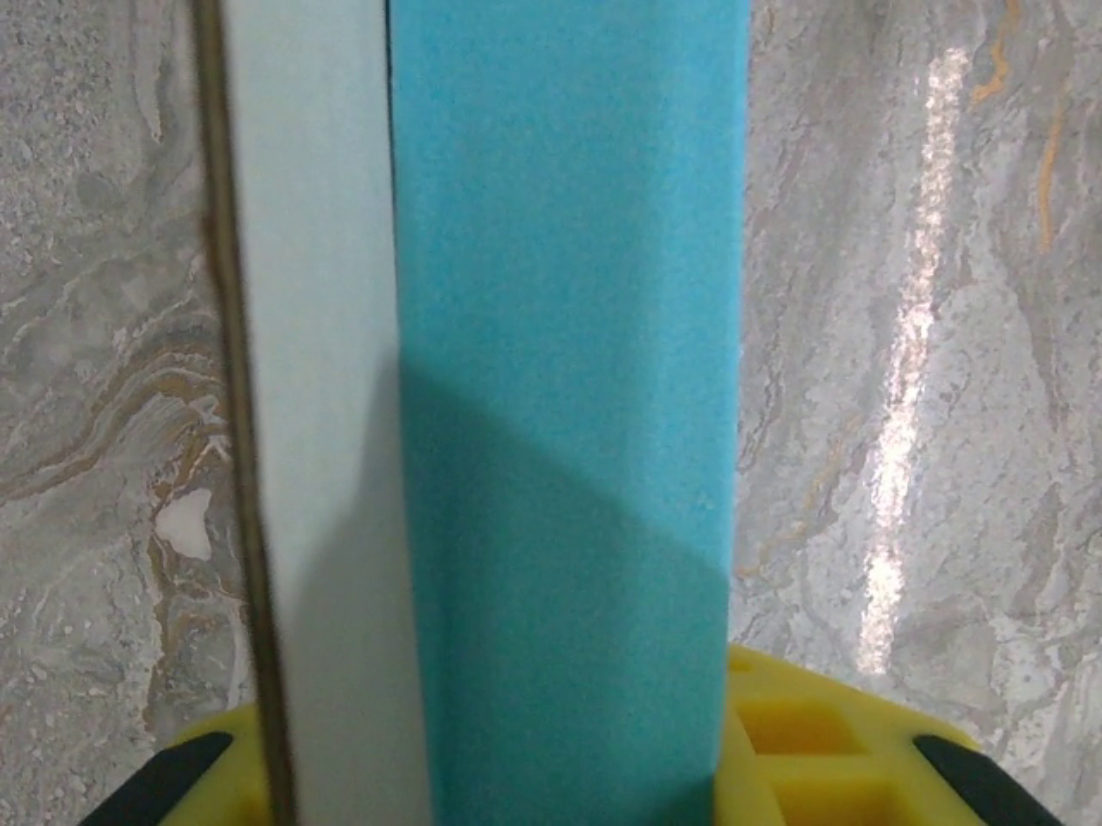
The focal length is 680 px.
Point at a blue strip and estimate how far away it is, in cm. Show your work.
Pixel: (569, 129)
Opposite edges: (403, 413), (736, 413)
Size in the image = 736 - 403 = 333 px
Actual size: about 2.7 cm
Distance = focal length * actual size / size in the image = 680 * 2.7 / 333 = 5.5 cm
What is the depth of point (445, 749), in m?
0.06
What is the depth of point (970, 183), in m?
0.17
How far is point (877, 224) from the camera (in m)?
0.17
